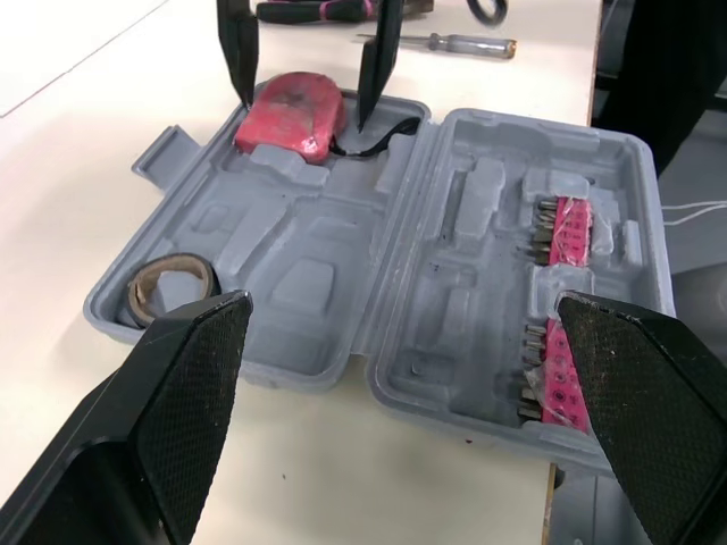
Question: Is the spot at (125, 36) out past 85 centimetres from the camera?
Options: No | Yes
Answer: No

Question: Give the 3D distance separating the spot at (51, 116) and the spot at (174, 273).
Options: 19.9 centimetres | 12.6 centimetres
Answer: 19.9 centimetres

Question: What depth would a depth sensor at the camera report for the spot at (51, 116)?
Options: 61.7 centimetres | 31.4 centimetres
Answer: 31.4 centimetres

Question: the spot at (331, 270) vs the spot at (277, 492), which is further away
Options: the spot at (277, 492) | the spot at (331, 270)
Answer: the spot at (331, 270)

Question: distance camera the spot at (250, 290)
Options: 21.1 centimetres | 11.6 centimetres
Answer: 21.1 centimetres

